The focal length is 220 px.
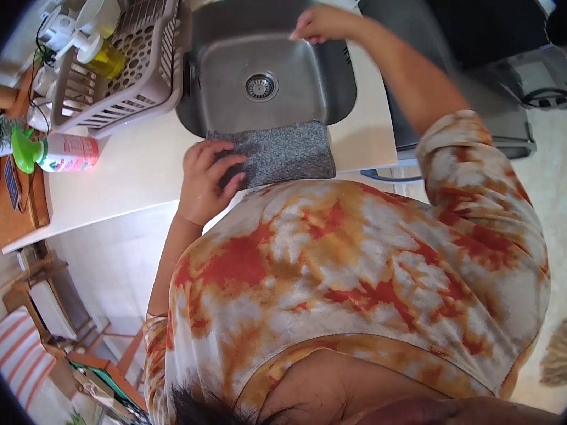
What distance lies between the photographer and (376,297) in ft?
0.440

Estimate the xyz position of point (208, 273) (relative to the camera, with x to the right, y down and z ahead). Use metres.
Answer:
(-0.070, 0.056, 0.189)

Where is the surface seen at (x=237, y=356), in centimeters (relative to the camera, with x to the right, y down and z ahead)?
(-3.7, 10.9, 13.7)

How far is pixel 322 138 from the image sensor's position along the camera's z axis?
39.4 centimetres

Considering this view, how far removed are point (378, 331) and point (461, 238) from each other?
3.99 inches

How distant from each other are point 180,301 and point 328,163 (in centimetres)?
33.7

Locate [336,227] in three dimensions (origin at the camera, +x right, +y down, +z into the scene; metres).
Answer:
(0.043, 0.012, 0.174)

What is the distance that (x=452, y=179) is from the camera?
0.173m

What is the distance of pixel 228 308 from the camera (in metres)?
0.164

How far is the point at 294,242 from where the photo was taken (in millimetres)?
187

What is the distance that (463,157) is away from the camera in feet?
0.548

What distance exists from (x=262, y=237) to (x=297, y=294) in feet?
0.233

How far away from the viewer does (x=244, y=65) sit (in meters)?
0.539

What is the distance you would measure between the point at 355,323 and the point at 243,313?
0.087m

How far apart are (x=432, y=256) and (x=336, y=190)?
10.6 cm

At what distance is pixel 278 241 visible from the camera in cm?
19.6

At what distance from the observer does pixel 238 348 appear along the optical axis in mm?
143
